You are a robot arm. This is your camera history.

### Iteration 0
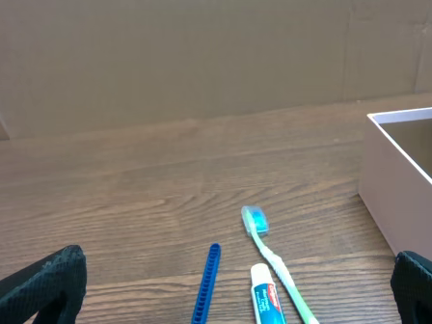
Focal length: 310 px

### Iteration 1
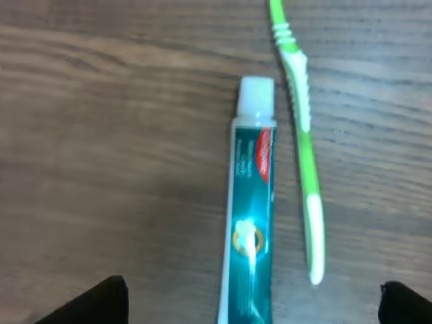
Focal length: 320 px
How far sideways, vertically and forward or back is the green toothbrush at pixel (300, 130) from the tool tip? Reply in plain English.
Travel 2.2 centimeters right, 2.5 centimeters up and 8.1 centimeters forward.

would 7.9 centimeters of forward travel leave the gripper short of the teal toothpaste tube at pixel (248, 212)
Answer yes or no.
no

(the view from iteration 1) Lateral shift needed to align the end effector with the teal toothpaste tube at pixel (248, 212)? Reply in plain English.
0.3 centimeters left to line up with the teal toothpaste tube at pixel (248, 212).

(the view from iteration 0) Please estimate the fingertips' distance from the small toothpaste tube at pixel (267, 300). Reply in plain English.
Something like 16.9 centimeters.

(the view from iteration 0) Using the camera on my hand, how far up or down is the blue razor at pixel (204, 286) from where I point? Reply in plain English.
The blue razor at pixel (204, 286) is 15.6 centimeters down.

